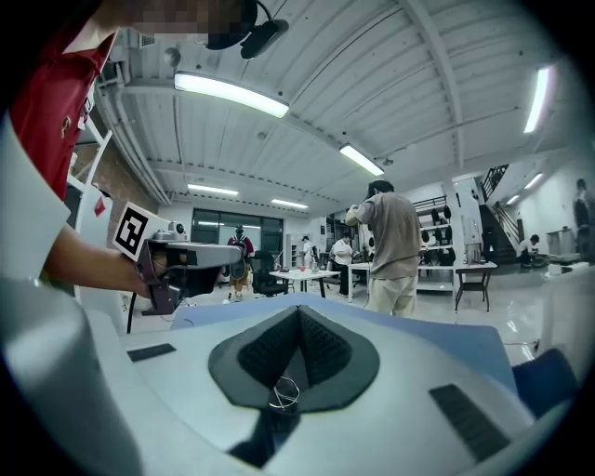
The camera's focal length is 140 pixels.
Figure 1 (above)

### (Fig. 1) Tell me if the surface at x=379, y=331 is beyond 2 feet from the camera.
no

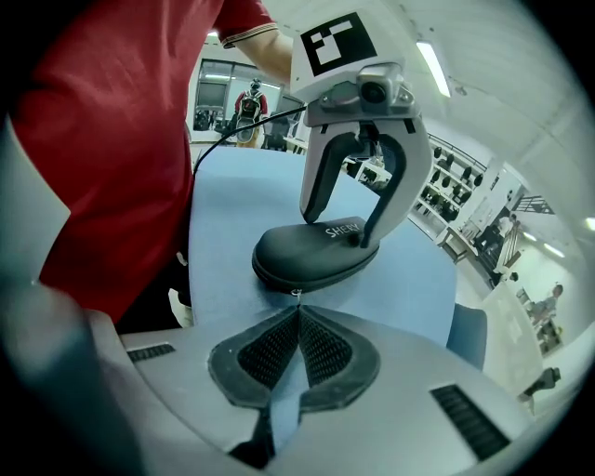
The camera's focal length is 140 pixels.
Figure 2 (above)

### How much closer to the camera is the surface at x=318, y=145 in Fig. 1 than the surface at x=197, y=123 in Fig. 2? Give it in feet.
1.9 feet

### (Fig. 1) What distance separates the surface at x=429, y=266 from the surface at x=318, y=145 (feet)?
11.0 feet

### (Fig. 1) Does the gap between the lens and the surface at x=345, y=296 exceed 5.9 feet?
yes

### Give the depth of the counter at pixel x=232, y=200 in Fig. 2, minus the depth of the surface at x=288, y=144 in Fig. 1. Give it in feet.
-6.7 feet

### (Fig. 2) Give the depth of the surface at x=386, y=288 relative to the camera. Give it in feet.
0.6 feet

